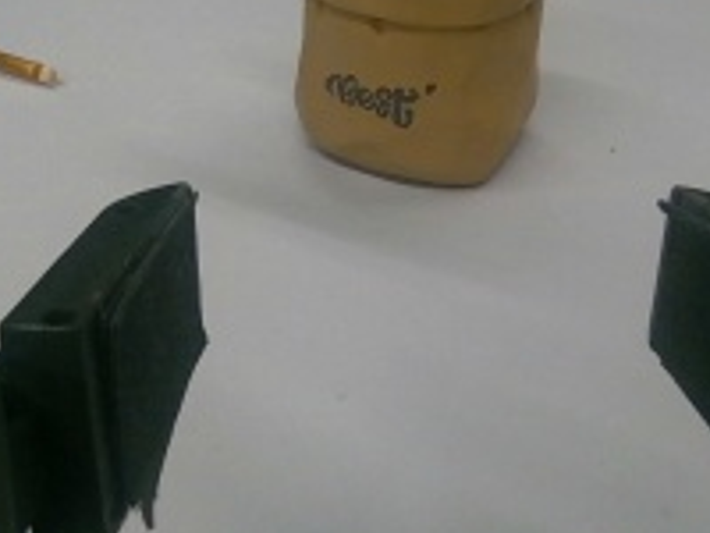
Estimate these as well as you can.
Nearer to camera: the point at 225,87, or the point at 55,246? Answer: point at 55,246
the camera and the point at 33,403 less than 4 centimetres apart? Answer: nope
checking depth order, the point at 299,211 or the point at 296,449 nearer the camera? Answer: point at 296,449
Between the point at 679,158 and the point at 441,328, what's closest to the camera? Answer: point at 441,328
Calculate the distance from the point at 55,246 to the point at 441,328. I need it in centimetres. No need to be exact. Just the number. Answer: 12
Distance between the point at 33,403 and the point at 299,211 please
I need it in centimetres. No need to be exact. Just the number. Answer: 19
